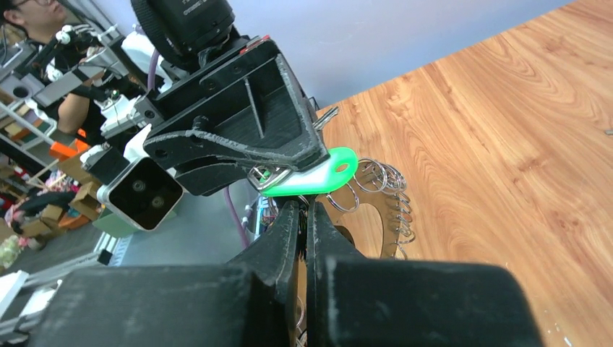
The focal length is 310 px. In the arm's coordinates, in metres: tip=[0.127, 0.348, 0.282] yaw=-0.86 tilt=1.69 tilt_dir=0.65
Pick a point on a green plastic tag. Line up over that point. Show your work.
Green plastic tag: pixel (328, 176)
Going straight down, the gripper lands at: (291, 209)
Gap right in the image ≈ 0.027 m
Gap up in the image ≈ -0.011 m (as if seen from straight overhead; perspective puts the point's pixel above the landing spot)
Image right, in the arm's axes = (cos(yaw), sin(yaw)) = (cos(-0.86), sin(-0.86)) = (0.652, -0.758)
Image up, in the arm's axes = (-sin(yaw), cos(yaw)) = (0.758, 0.652)
Move = gap right * image right + gap up * image up = 0.027 * (0.652, -0.758) + (-0.011) * (0.758, 0.652) = (0.009, -0.028) m
Target = tip + move = (0.127, 0.348) + (0.009, -0.028) = (0.136, 0.320) m
Distance to move = sqrt(0.009^2 + (-0.028)^2) = 0.029 m
Lined up to begin with (within 0.02 m)? 0.029 >= 0.02, so no
